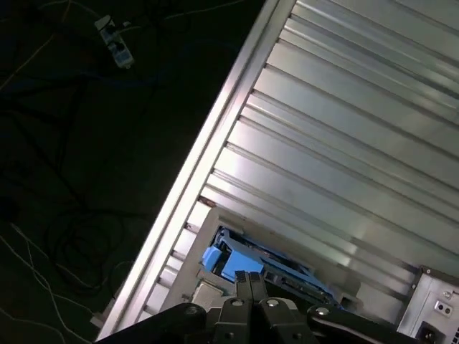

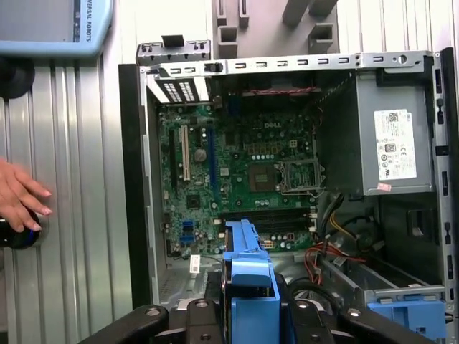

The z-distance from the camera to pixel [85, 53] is 17.1 in.
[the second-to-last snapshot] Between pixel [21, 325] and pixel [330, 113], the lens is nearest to pixel [330, 113].
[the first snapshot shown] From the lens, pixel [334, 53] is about 15.2 in away.
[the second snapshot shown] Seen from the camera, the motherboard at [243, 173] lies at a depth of 17.7 in.
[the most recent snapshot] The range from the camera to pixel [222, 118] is 17.7 in.
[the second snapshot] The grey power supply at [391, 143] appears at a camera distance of 12.4 in.
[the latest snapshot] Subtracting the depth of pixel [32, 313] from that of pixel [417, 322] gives -6.4 in.
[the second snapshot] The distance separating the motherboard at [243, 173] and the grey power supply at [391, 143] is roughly 8.3 in.
